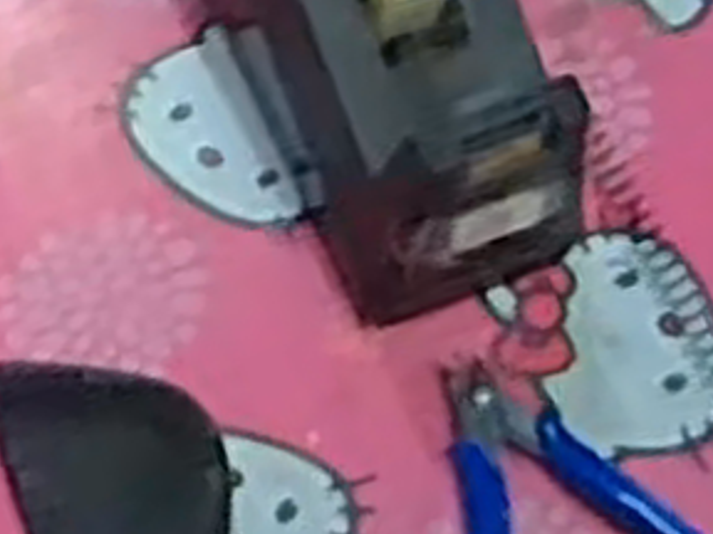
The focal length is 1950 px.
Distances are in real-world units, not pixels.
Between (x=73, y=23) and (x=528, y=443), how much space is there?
0.22 m

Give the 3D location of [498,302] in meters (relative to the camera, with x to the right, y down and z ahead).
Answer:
(0.047, 0.012, 0.647)

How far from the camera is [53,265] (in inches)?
24.99

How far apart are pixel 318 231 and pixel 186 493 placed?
0.347 ft

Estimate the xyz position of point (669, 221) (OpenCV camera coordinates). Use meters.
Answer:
(0.105, -0.015, 0.665)

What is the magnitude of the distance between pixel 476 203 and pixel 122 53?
0.509 ft

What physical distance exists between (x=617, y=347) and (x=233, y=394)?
12.7 cm

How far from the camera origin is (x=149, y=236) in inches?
25.23

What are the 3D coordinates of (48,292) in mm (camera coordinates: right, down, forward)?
(-101, 9, 630)

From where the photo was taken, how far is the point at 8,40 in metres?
0.67

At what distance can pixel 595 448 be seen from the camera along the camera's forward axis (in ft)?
2.03

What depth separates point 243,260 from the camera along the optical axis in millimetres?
637

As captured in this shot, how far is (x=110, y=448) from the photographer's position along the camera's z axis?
58.8cm

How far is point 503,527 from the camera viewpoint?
0.60 m

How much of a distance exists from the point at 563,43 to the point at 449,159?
0.14 metres

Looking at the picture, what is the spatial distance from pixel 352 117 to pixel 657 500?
153 mm

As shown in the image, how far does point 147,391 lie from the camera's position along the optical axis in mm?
598

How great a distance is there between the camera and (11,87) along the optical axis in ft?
2.18
